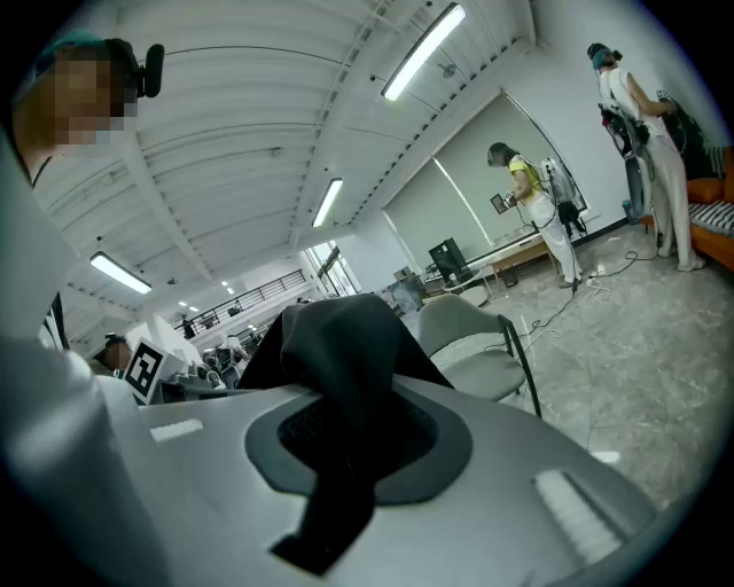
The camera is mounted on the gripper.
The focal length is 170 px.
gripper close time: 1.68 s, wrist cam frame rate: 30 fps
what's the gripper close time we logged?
The logged gripper close time is 1.68 s.

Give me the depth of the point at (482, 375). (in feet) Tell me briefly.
Somewhere near 2.2 feet.

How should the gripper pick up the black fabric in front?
Pinch a fold gently and lift slowly.

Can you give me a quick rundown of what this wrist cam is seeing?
It's a fisheye view of a large white room with a corrugated-looking ceiling, strip lights and a shiny tiled floor. A dark cloth is bunched up on a grey surface in front, with an empty chair just behind it. Several people are around, including two standing on the right with gear on their backs and cables trailing on the floor.

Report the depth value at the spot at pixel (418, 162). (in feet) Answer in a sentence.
It's 9.6 feet away.

